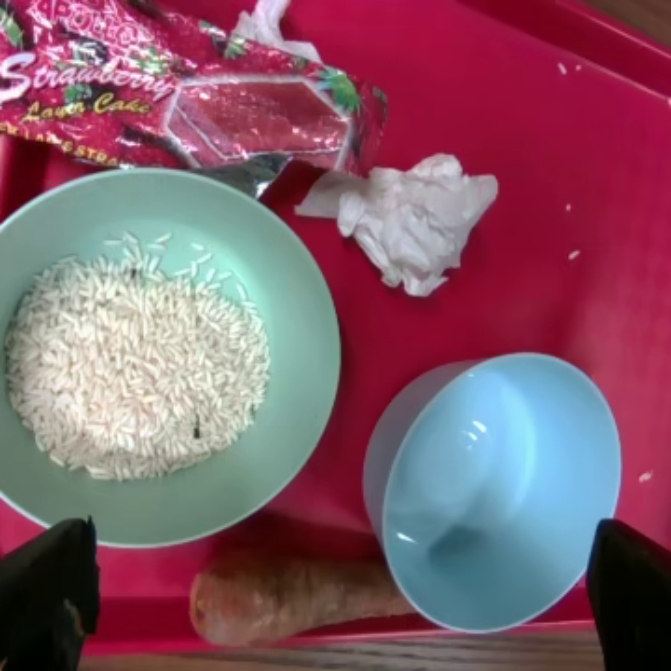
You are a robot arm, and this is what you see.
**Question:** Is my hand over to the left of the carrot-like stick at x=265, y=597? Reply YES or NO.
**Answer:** NO.

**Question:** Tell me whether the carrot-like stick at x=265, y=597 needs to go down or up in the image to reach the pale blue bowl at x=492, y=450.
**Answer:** Up.

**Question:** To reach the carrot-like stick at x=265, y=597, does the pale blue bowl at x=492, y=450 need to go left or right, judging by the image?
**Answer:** Left.

